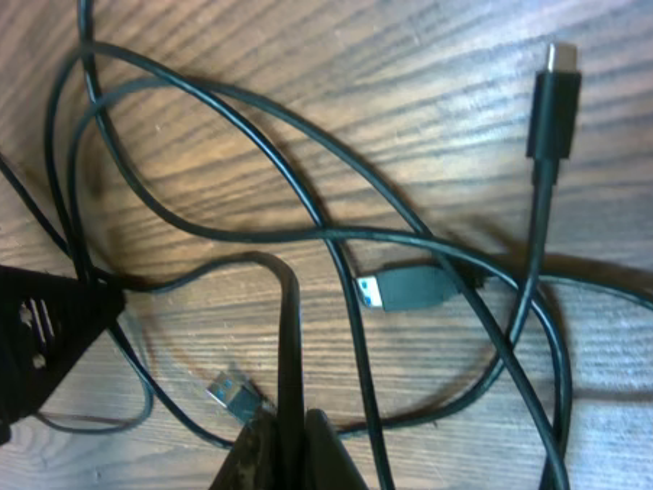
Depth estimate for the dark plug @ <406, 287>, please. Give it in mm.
Roughly 167 millimeters.
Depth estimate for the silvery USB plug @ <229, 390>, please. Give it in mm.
Roughly 242 millimeters.
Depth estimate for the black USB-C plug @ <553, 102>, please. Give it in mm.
Roughly 124 millimeters.
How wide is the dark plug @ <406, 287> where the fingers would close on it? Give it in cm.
Roughly 1.7 centimeters.
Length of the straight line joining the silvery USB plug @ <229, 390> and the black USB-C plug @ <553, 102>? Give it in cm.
Roughly 19.2 centimeters.
